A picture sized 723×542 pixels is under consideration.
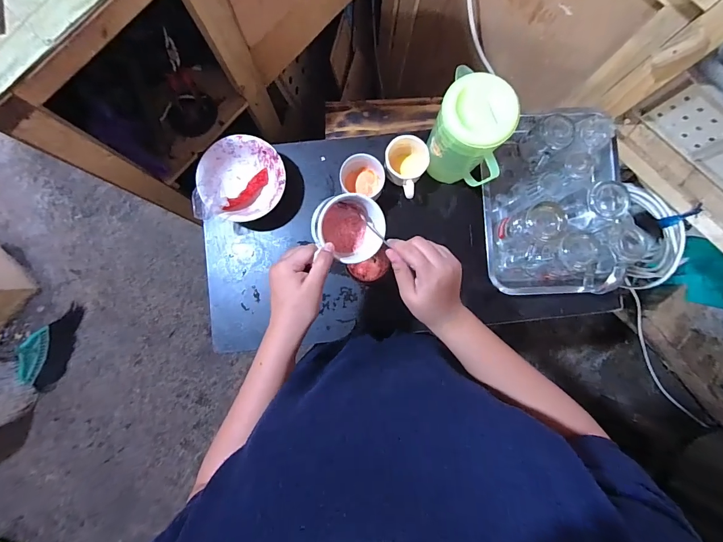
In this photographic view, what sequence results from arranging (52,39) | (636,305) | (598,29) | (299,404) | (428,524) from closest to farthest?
(428,524) < (299,404) < (52,39) < (598,29) < (636,305)

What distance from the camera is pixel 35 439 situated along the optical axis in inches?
49.42

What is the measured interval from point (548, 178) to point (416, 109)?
33.9 cm

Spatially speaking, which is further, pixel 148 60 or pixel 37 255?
pixel 37 255

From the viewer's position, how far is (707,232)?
2.584 feet

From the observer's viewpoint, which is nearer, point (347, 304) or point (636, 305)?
point (347, 304)

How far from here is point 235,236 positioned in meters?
0.690

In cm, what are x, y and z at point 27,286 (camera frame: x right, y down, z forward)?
(-117.6, 5.5, 125.5)

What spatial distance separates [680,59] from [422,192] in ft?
1.438

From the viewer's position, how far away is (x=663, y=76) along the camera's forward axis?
0.595m

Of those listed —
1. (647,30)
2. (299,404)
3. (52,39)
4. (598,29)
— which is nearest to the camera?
(299,404)

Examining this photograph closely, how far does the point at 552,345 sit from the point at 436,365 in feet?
3.977

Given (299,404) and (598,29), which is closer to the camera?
(299,404)

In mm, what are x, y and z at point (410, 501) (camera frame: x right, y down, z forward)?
(33, 158, 243)

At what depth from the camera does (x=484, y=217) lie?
0.655 metres

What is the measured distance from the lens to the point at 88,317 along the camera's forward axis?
1.330m

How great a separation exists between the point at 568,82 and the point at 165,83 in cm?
82.9

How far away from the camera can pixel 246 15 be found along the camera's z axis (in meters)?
0.580

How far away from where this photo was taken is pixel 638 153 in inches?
29.13

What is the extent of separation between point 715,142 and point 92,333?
1852mm

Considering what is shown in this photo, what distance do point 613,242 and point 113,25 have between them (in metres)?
0.803

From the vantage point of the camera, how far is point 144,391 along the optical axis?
51.92 inches

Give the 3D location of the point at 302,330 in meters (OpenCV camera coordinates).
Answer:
(-0.071, 0.071, 0.424)
